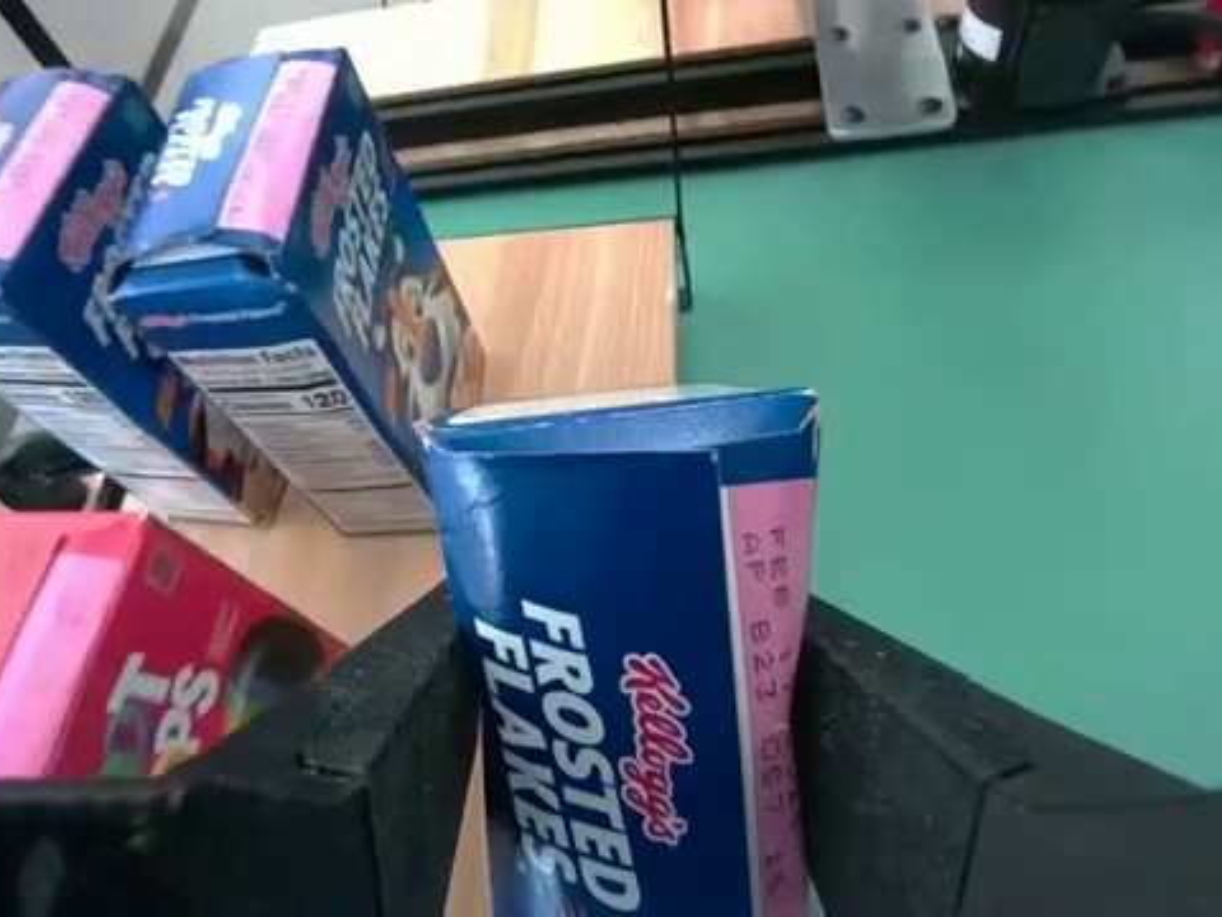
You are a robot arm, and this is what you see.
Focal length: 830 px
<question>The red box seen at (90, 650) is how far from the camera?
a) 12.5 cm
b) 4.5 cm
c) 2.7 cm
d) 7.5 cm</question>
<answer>a</answer>
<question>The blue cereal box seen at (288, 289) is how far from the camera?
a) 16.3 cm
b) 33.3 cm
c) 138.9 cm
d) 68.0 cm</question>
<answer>a</answer>
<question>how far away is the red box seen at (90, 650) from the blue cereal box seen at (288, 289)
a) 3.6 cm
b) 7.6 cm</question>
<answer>b</answer>
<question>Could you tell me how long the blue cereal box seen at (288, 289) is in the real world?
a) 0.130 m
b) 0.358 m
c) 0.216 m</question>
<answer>a</answer>
